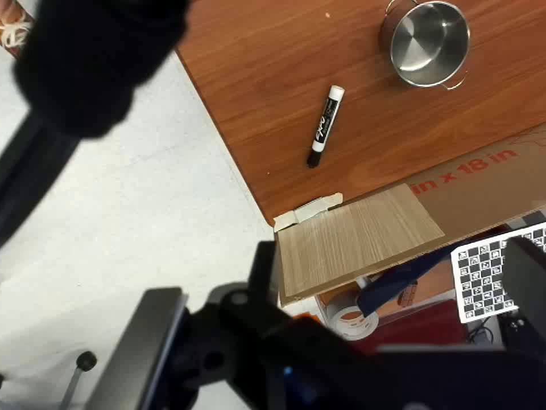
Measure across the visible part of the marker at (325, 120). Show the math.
Real size ≈ 12.3 cm
Endpoints: (310, 167), (338, 86)
Size in the image = √((338 - 310)² + (167 - 86)²) = 86 px
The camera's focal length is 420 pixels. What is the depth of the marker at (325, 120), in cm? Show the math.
Distance = focal length × real size / size in the image = 420 × 12.3 / 86 = 60.1 cm
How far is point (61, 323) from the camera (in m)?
1.698
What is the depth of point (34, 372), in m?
1.812
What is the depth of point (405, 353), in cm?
9.8
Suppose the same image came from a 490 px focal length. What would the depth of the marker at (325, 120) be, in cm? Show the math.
Distance = focal length × real size / size in the image = 490 × 12.3 / 86 = 70.1 cm
